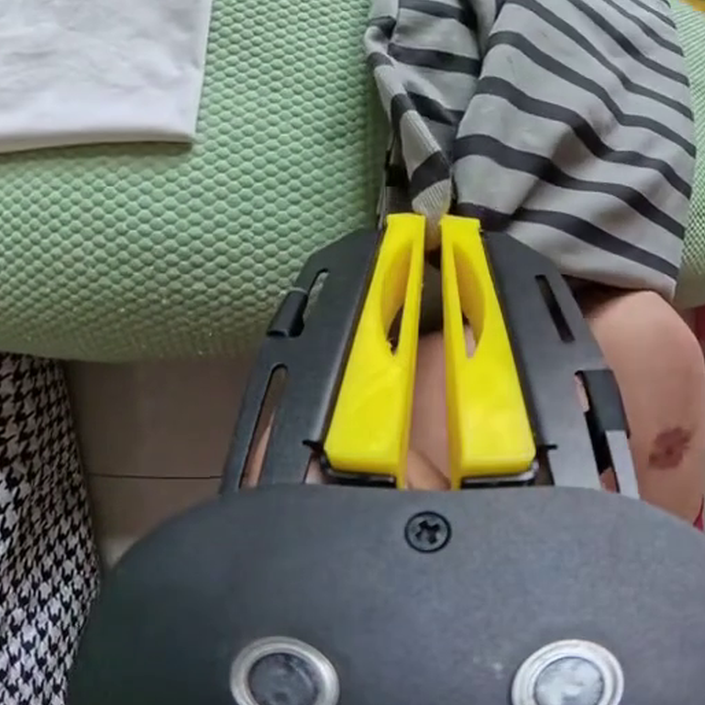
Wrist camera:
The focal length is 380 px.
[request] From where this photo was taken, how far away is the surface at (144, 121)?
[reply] around 17.4 cm
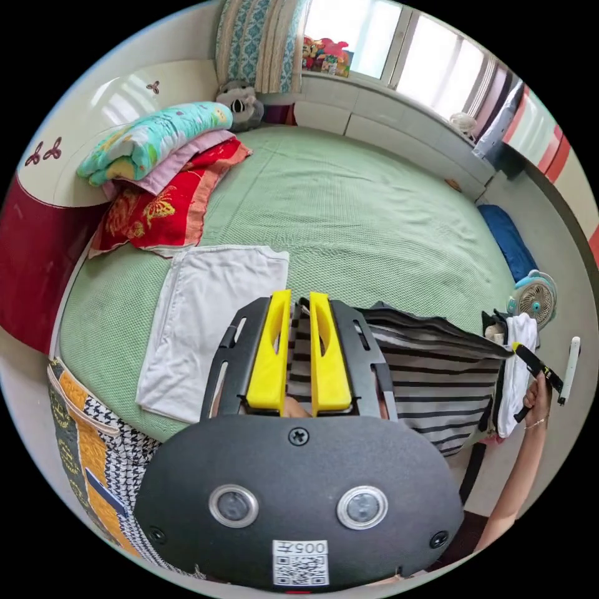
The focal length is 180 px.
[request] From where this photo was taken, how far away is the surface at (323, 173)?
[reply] around 62.1 cm
